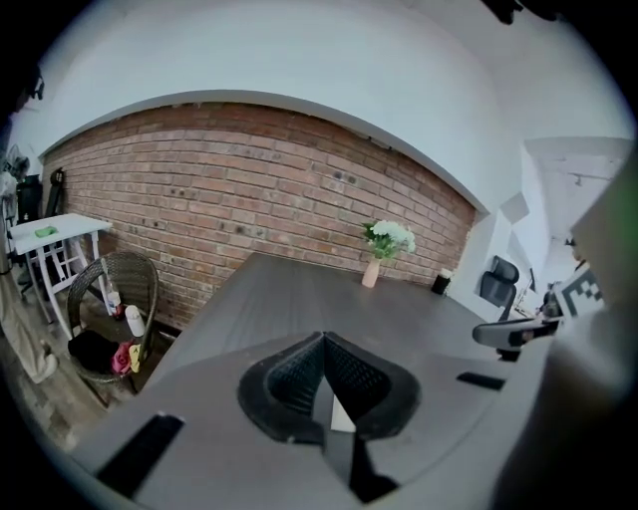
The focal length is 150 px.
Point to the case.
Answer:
[341,415]

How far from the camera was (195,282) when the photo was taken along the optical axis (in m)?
0.662

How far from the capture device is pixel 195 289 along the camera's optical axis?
67.3cm

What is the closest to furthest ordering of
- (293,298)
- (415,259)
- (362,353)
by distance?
(362,353) → (293,298) → (415,259)

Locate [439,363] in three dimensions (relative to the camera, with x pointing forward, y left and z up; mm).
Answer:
(254, -278, -255)

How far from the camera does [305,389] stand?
8.0 cm

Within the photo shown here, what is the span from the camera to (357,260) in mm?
773

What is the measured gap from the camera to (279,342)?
24.8 centimetres

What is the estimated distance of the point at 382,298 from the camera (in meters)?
0.544

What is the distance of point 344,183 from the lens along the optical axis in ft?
2.146

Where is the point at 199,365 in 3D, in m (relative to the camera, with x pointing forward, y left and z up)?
(0.152, 0.174, -0.158)

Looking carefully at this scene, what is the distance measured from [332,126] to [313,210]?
1.363ft

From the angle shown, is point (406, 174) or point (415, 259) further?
point (415, 259)

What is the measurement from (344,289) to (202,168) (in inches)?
32.11

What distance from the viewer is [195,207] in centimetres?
56.9

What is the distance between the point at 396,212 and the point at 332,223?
35.5cm

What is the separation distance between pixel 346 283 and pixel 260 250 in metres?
0.417

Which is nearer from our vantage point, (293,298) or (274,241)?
(293,298)
